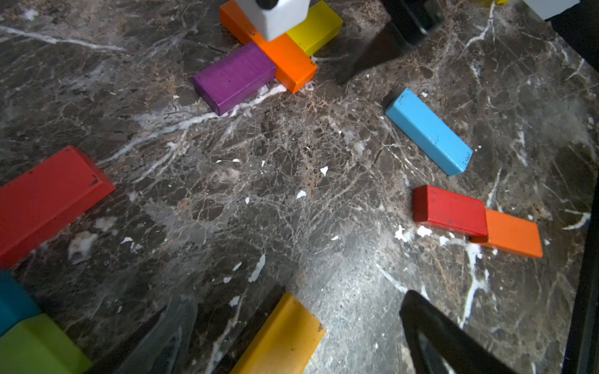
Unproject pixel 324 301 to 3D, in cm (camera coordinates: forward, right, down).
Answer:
(14.6, 2.1, 7.8)

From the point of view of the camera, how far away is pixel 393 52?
0.138 meters

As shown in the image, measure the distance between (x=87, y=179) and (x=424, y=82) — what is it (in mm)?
300

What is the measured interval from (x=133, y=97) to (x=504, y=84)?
15.89 inches

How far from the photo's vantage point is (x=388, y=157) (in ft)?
0.628

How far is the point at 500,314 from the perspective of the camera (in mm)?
177

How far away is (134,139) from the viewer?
0.143m

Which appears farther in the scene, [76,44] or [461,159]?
[461,159]

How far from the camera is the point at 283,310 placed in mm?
125

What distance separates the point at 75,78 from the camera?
5.69 inches

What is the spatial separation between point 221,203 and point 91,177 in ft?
0.235

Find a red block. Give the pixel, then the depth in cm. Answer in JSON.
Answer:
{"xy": [448, 211], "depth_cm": 17.4}

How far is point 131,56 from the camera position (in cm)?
15.8

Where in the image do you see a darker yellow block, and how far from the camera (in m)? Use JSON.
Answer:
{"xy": [281, 337], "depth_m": 0.121}

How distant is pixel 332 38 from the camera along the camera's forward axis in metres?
0.214

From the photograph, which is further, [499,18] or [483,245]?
[499,18]

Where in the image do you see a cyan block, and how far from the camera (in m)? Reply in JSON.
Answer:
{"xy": [428, 133], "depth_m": 0.192}

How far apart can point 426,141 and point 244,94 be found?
167 millimetres

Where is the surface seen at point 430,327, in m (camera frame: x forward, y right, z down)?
(0.075, 0.049, 0.049)

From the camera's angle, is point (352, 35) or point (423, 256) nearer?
point (423, 256)
